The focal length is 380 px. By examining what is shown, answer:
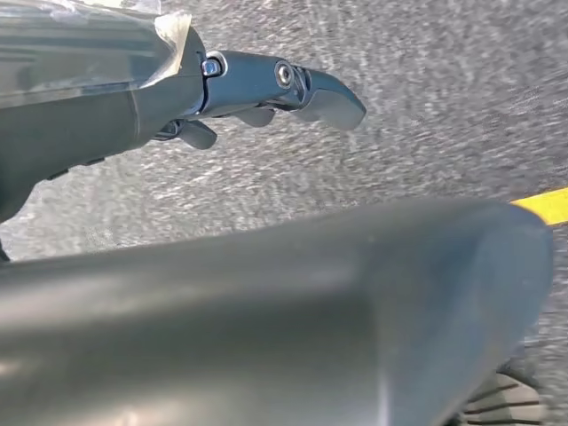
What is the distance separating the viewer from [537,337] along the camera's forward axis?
0.38 m

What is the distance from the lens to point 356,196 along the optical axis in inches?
18.29

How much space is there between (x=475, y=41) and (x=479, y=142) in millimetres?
109

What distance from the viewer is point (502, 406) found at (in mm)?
388

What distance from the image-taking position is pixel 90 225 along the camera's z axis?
66.0 centimetres

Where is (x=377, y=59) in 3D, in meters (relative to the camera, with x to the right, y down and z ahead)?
(0.110, -0.181, 0.460)

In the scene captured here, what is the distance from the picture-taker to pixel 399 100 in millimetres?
447

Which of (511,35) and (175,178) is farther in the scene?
(175,178)

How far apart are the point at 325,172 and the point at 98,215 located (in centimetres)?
41.6

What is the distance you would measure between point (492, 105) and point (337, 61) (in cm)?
18.3

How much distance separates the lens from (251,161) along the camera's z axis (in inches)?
20.75

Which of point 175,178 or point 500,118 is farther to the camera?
point 175,178

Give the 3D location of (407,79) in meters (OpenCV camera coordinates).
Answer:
(0.141, -0.152, 0.444)

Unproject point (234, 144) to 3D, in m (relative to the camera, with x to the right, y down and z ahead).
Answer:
(-0.070, -0.097, 0.540)

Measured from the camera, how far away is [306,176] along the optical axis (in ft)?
1.61

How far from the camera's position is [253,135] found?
52.7 cm

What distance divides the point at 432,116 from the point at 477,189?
93 millimetres

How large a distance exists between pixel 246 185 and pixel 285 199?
0.06m

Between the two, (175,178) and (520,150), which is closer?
(520,150)

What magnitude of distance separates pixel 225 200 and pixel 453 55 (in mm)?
330

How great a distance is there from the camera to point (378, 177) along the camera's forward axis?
1.487ft
